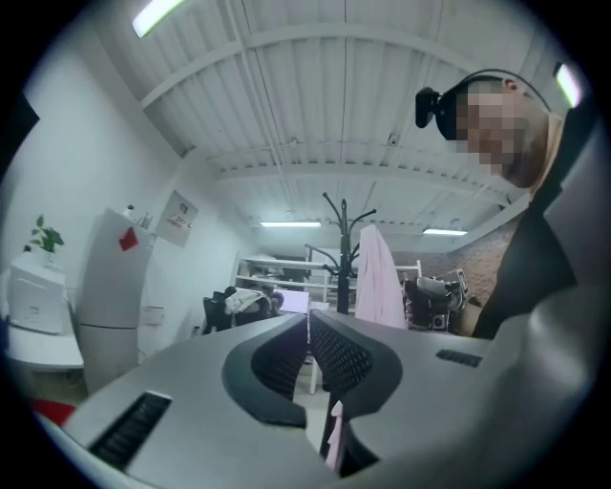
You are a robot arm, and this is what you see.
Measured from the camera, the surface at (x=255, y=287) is 3.27 m away.
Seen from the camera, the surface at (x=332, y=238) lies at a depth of 3.57 m.
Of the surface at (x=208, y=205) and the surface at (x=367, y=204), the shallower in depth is the surface at (x=208, y=205).
